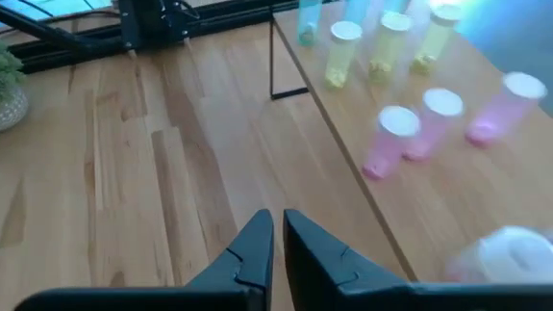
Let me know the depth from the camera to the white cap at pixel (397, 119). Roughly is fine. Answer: approx. 217 mm
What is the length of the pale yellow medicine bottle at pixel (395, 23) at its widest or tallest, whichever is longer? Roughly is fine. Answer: approx. 68 mm
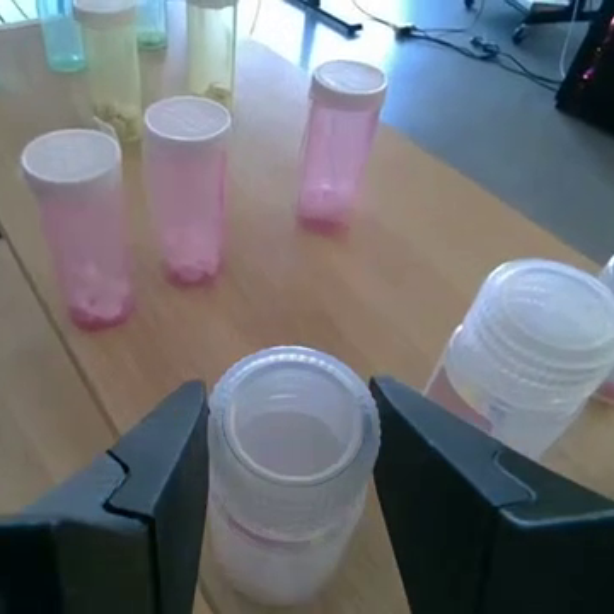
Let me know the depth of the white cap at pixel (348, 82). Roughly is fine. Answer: approx. 186 mm
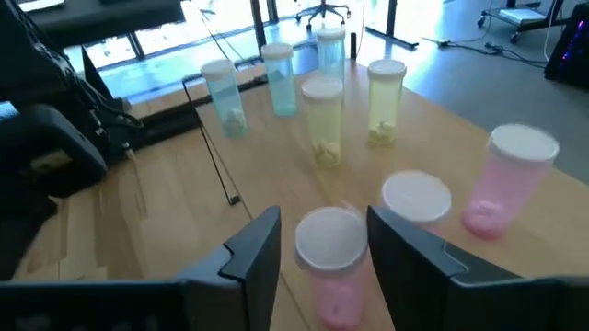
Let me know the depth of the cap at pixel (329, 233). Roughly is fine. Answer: approx. 107 mm
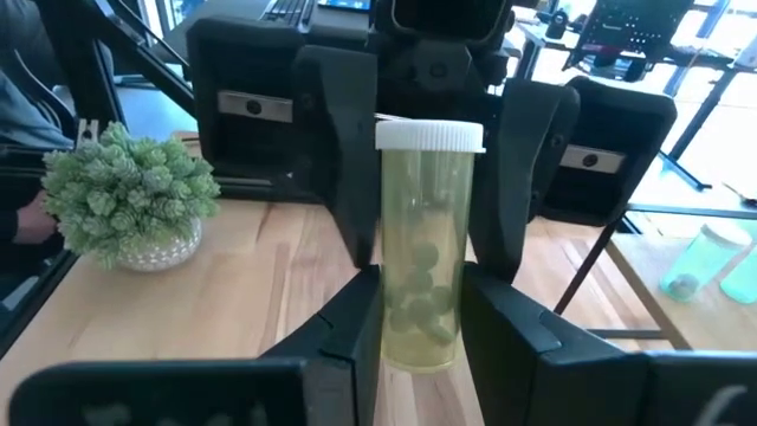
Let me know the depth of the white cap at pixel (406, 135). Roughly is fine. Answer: approx. 89 mm
